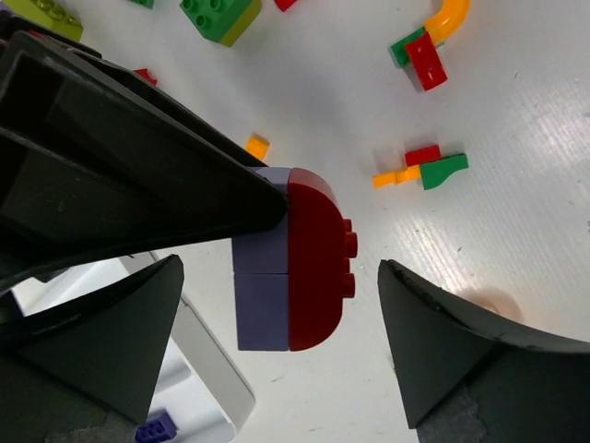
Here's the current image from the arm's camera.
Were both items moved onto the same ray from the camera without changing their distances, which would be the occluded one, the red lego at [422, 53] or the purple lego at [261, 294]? the red lego
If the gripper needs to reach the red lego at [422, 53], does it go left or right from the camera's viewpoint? right
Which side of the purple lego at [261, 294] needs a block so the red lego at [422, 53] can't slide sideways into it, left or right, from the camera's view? right
